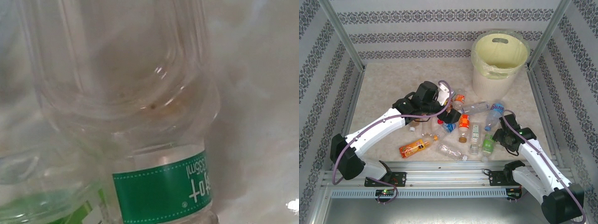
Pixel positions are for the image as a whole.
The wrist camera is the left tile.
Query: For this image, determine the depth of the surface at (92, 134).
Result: 15.6 centimeters.
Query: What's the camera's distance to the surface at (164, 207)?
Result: 10.5 centimeters.
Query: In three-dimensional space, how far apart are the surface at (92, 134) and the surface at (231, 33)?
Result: 7.7 centimeters.
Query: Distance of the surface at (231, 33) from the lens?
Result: 14.3 centimeters.
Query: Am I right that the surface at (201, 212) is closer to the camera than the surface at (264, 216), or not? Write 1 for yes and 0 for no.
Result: 1
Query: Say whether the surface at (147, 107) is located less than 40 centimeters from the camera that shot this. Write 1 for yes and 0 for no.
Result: 1
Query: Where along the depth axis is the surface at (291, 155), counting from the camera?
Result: 14.0 centimeters.
